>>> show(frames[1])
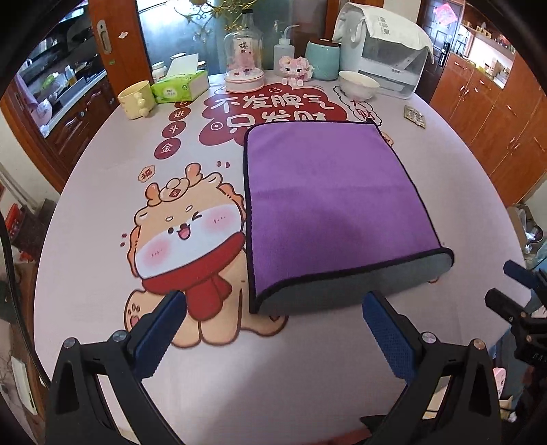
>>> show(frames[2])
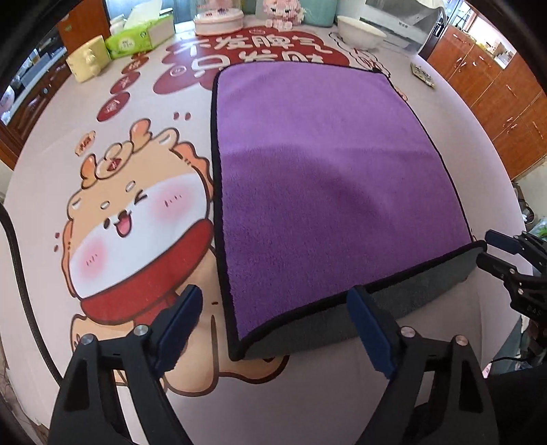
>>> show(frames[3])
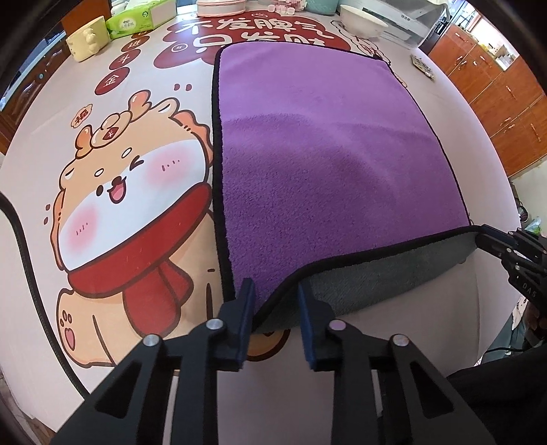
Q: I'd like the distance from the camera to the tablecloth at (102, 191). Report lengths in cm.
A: 13.3cm.
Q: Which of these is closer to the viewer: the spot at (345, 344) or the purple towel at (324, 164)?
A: The spot at (345, 344).
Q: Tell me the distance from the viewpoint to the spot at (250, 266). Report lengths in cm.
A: 13.3cm.
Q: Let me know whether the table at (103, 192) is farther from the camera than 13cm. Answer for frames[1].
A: Yes.
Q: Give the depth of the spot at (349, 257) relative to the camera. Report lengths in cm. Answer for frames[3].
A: 12.6cm.
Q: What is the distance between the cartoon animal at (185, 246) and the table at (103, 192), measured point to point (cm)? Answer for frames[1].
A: 23.7cm.
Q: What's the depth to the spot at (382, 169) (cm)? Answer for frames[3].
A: 17.1cm.
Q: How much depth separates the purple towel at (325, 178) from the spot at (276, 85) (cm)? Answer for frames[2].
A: 3.5cm.
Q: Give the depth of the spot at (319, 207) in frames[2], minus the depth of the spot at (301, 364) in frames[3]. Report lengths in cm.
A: 4.0cm.
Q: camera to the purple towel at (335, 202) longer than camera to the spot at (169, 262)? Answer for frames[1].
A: Yes.
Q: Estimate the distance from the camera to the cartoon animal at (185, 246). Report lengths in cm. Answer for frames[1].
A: 25.4cm.
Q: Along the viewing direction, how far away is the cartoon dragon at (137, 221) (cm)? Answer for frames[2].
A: 15.1cm.
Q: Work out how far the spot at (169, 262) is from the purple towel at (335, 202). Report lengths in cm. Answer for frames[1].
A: 23.7cm.
